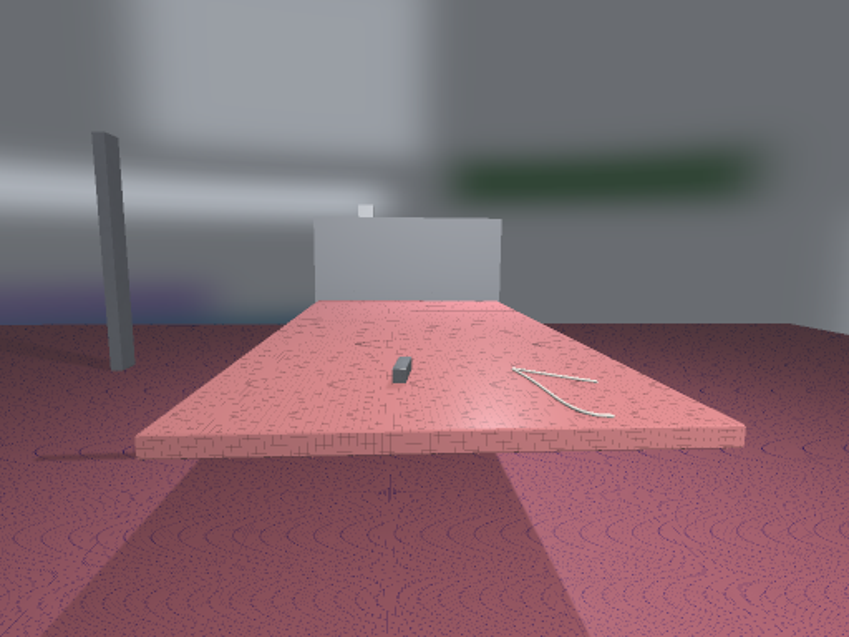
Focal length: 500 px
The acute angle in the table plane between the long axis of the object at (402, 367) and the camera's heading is 4 degrees.
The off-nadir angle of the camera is 82 degrees.
